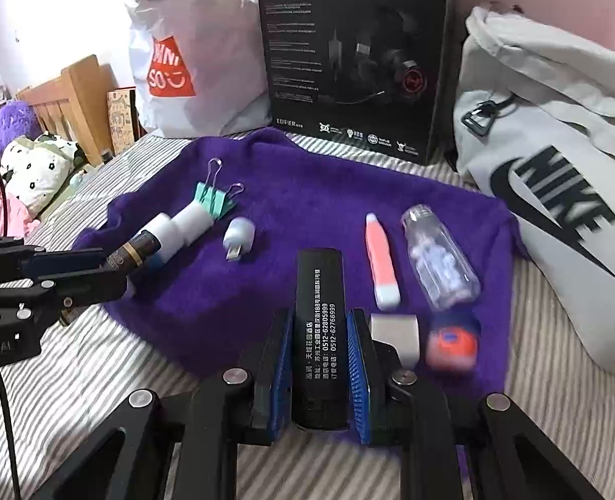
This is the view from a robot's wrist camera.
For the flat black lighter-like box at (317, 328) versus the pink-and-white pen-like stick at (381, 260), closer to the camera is the flat black lighter-like box.
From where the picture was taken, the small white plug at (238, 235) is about 9 inches away.
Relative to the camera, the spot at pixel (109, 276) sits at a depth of 5 inches.
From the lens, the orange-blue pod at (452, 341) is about 7 inches away.
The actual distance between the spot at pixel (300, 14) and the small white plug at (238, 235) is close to 9 inches.
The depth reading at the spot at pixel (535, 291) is 8 inches.
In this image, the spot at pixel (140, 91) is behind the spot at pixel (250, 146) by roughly 3 inches.
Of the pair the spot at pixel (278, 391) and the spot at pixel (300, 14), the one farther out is the spot at pixel (300, 14).
